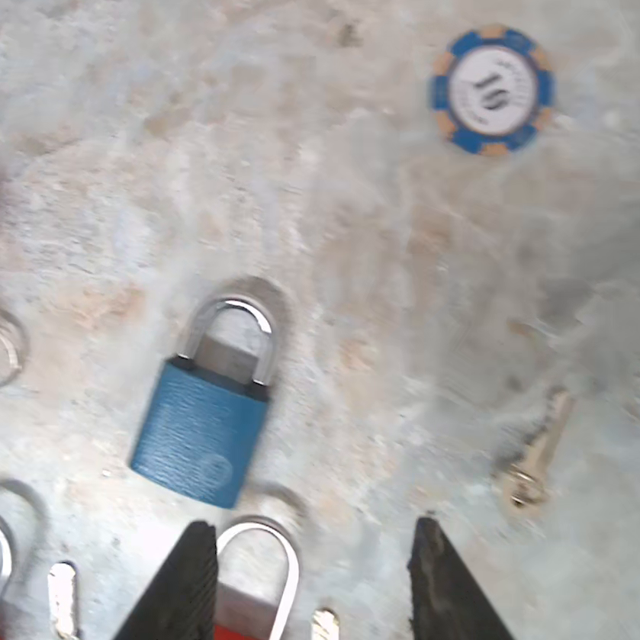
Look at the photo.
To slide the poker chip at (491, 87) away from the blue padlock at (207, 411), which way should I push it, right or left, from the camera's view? Right.
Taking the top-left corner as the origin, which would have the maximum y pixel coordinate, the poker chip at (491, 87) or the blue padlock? The blue padlock.
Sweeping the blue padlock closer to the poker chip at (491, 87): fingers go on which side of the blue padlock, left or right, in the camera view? Left.
